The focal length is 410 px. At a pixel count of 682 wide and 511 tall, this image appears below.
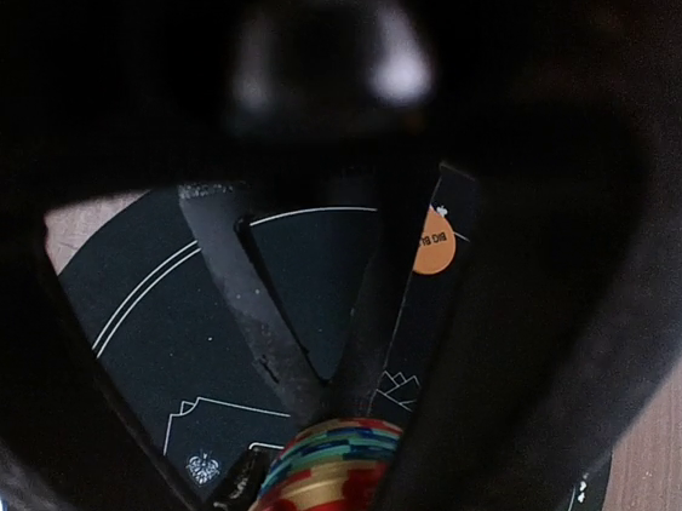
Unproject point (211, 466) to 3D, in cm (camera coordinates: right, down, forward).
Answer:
(-7.7, 12.5, 21.4)

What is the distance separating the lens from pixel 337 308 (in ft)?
0.855

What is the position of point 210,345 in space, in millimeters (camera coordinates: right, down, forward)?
(-77, 53, 232)

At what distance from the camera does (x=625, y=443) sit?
0.314 meters

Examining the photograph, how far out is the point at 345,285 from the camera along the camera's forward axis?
0.266 m

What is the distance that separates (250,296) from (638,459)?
44.6 cm

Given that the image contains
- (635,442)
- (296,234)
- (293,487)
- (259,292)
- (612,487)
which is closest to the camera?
(293,487)

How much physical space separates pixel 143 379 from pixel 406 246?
18.9 centimetres

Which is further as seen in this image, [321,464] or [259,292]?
[259,292]

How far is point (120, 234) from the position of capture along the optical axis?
23.0 cm

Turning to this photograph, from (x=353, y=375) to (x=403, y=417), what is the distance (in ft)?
0.574

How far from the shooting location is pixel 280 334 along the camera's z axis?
10.4 cm

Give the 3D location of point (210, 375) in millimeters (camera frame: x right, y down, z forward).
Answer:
(-77, 71, 228)

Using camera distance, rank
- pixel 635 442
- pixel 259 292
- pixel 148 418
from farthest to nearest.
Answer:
pixel 635 442, pixel 148 418, pixel 259 292

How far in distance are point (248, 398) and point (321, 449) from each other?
18.0 centimetres

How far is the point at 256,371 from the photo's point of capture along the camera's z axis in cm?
23.6

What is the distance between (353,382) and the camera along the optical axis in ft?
0.338

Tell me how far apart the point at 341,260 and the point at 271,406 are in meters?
0.102

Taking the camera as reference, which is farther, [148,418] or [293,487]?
[148,418]

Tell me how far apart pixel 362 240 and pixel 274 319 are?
0.178 metres

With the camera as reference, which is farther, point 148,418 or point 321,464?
point 148,418

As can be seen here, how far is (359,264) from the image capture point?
0.272 metres

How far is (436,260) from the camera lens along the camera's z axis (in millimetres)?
287
